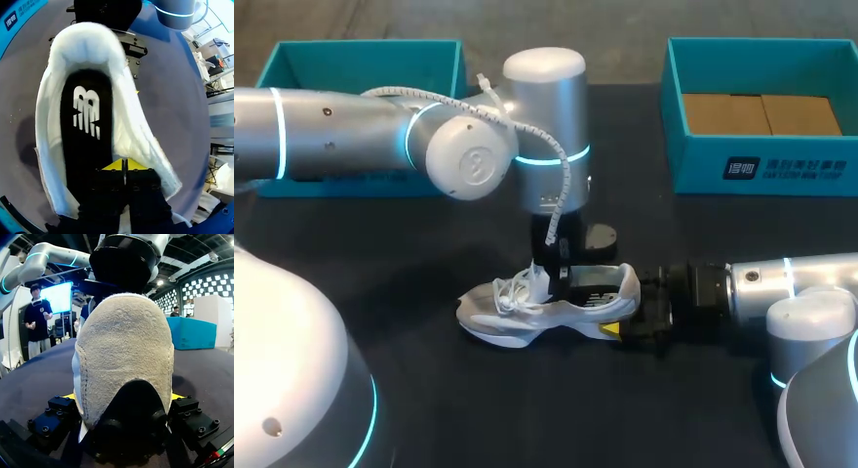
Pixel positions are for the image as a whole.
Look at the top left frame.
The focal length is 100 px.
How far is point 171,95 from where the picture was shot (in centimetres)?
20.1

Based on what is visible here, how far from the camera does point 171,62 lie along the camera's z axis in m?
0.22

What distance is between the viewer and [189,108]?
21.7cm

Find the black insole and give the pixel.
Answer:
(86, 131)

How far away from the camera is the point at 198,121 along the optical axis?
0.23 m

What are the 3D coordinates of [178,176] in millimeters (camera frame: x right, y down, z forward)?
(147, 145, 187)

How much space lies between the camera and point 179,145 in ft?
0.64

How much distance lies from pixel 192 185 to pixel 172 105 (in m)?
0.27

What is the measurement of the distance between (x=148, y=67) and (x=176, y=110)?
0.375 ft

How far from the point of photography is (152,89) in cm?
18.8

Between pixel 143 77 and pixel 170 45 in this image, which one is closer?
pixel 143 77

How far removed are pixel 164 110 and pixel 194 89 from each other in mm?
162

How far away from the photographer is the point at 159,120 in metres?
0.18

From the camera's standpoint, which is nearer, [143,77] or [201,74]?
[143,77]

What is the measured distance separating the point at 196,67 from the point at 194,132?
0.26 meters

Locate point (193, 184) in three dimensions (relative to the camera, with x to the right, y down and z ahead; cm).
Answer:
(23.6, 21.5, 20.5)

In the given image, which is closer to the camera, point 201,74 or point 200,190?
point 200,190

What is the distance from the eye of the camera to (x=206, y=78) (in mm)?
1274
